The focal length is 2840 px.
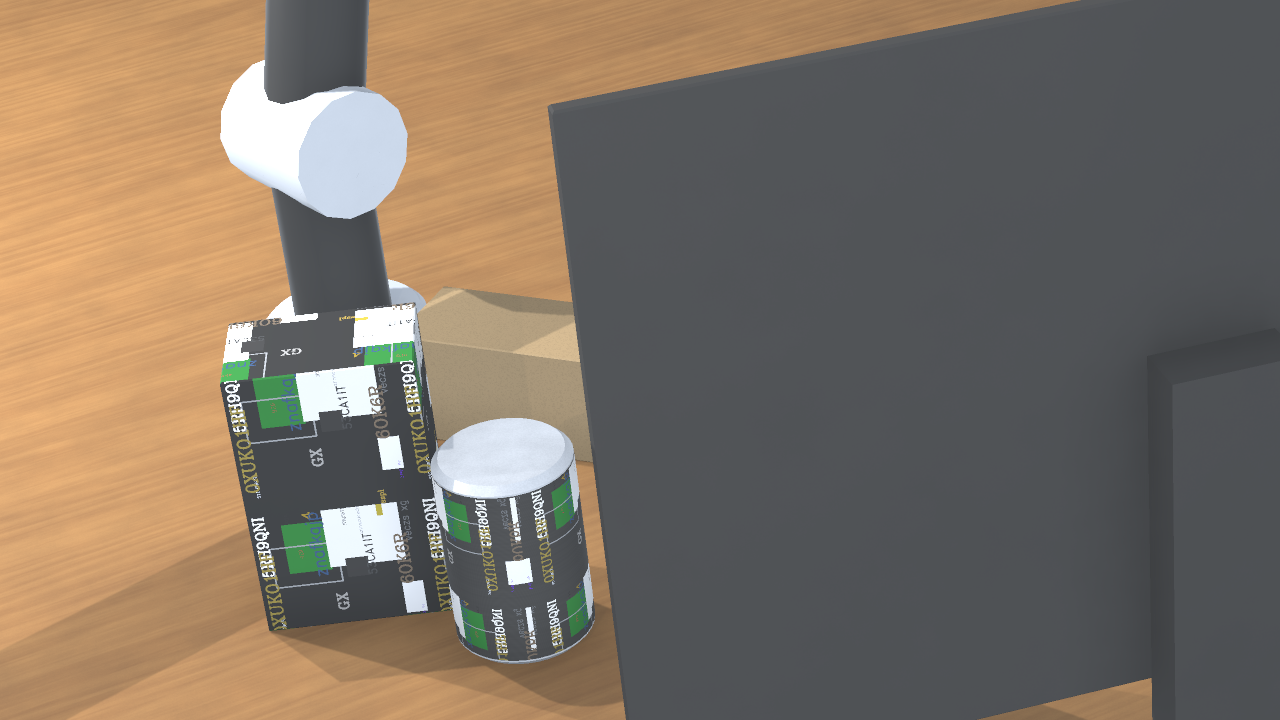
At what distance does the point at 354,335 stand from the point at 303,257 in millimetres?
243

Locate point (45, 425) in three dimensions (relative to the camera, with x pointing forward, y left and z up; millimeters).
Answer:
(1746, 366, -40)

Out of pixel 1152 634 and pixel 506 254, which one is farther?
pixel 506 254

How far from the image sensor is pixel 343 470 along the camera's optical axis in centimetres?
147.9

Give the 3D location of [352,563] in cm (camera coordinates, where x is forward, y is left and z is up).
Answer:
(150.7, 15.3, -10.8)

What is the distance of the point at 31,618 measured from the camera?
1.56 metres

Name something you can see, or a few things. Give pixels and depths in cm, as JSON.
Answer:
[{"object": "box", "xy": [337, 464], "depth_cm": 147.7}]

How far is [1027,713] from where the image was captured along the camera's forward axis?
54.99 inches

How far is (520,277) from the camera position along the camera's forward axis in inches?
72.98

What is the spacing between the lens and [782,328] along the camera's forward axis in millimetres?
1088

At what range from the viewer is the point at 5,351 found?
6.025 feet

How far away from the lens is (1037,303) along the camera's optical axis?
1111mm

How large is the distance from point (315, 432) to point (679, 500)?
0.40 metres

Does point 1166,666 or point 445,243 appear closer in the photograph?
point 1166,666

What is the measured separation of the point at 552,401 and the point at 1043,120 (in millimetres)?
605

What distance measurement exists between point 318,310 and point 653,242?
2.296 ft

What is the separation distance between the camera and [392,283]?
1.79 meters
